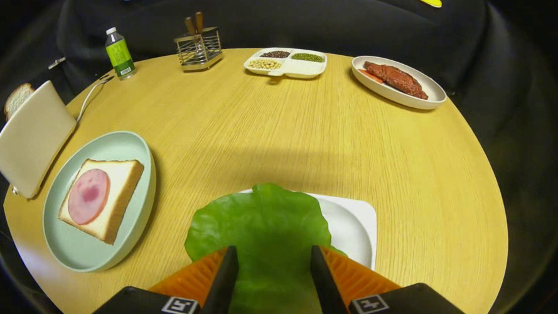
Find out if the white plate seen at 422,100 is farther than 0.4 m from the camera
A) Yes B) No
B
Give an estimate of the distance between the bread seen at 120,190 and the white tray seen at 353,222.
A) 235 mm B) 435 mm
A
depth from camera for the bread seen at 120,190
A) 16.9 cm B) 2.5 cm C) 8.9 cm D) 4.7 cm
A
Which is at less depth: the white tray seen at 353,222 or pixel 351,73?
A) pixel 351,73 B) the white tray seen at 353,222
B
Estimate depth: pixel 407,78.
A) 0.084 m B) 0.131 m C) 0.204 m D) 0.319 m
D
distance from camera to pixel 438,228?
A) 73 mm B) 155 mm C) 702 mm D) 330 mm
B
